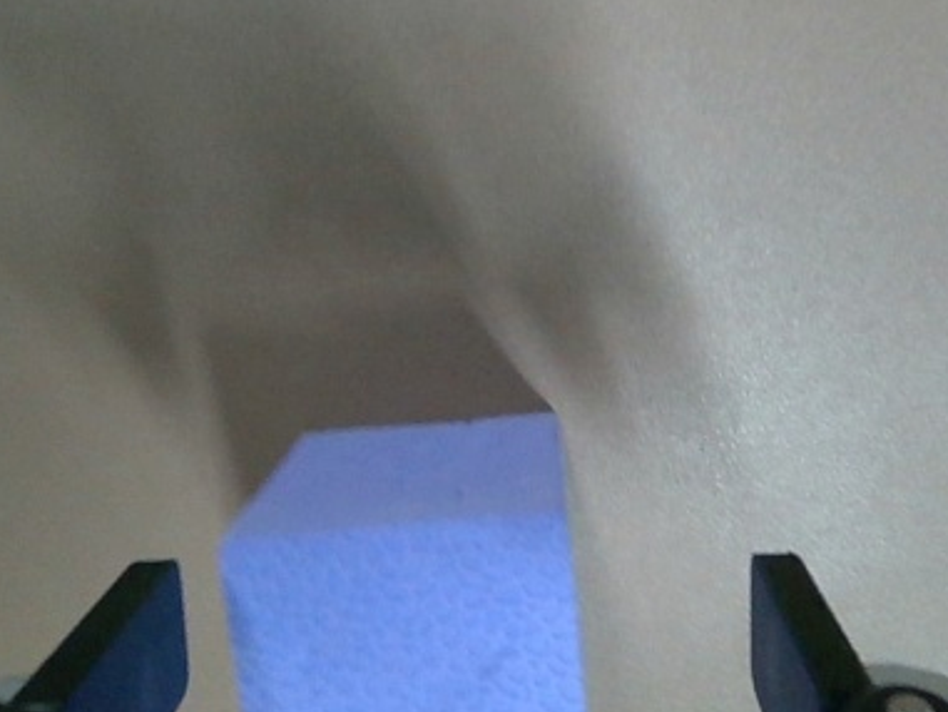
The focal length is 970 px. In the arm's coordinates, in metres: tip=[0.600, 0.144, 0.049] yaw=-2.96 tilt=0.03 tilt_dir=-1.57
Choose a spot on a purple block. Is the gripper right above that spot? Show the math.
Purple block: pixel (406, 616)
Where the gripper would land: (470, 568)
Error right in the image ≈ -0.010 m
Error up in the image ≈ -0.003 m
Image right, in the arm's axes = (cos(yaw), sin(yaw)) = (cos(-2.96), sin(-2.96)) = (-0.984, -0.181)
Image up, in the arm's axes = (-sin(yaw), cos(yaw)) = (0.181, -0.984)
Move = error right * image right + error up * image up = -0.010 * (-0.984, -0.181) + (-0.003) * (0.181, -0.984) = (0.009, 0.005) m
New position = tip + move = (0.600, 0.144) + (0.009, 0.005) = (0.609, 0.149) m
Length of the move = sqrt(0.009^2 + 0.005^2) = 0.010 m
Lined up (within 0.02 m)? 0.010 < 0.02, so yes
